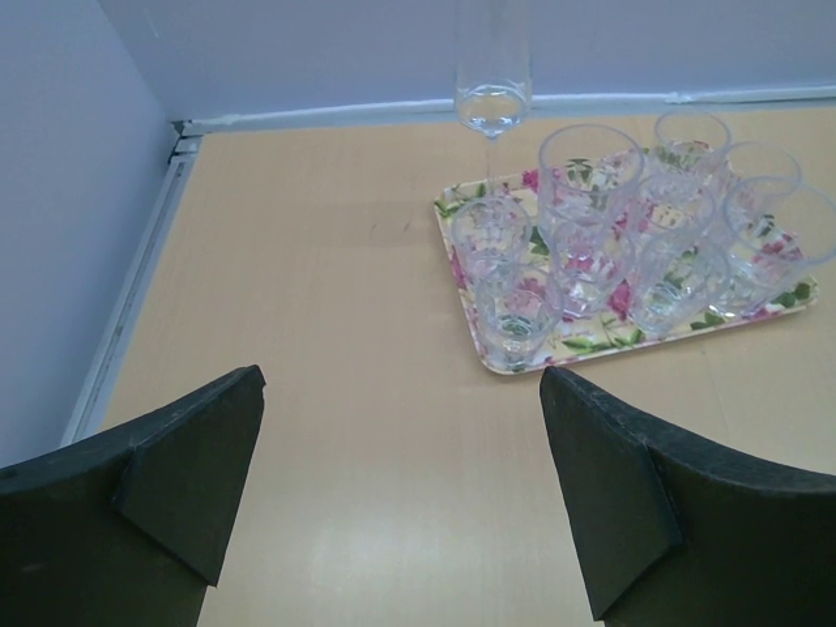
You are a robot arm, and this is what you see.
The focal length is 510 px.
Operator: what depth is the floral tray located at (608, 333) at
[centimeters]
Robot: 43.0 centimeters
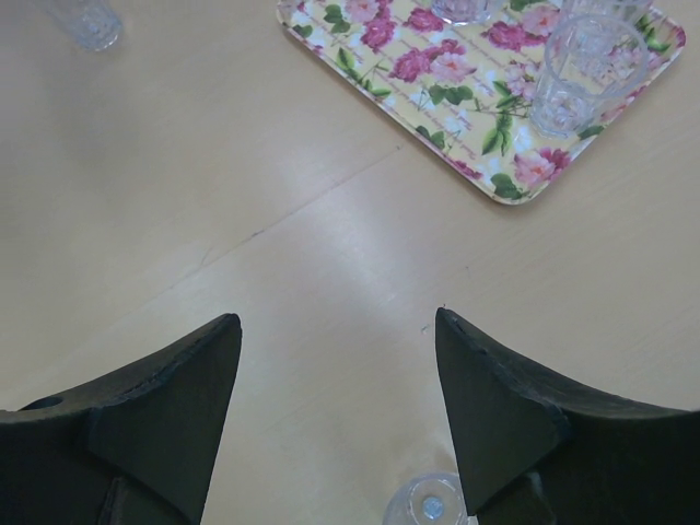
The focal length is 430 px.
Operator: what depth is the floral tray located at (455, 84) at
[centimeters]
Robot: 36.7 centimeters
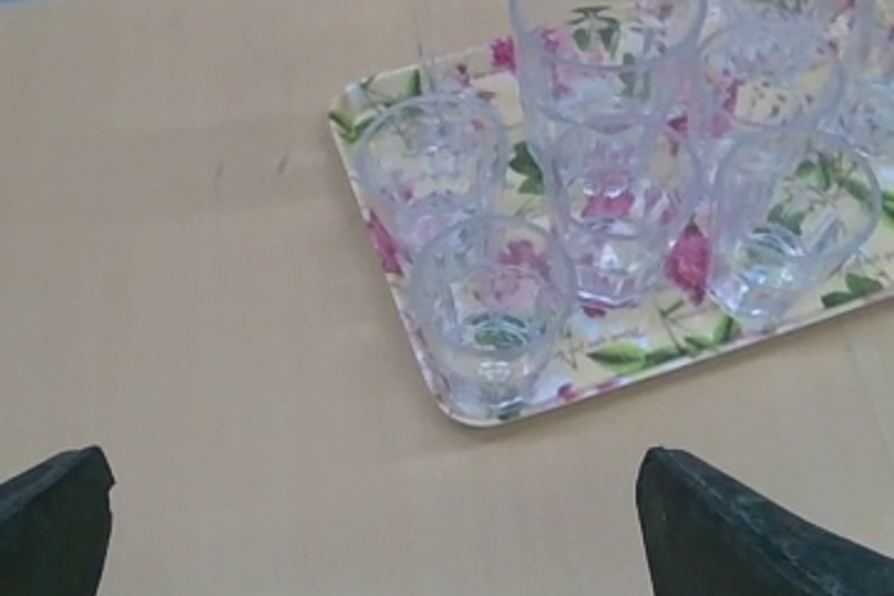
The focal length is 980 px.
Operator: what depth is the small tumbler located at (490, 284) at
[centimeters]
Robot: 45.7 centimeters
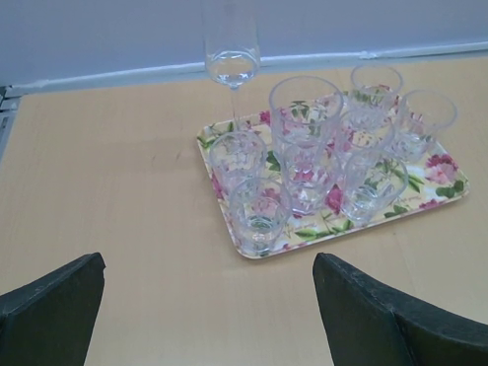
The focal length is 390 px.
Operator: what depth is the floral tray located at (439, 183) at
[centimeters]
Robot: 47.6 centimeters
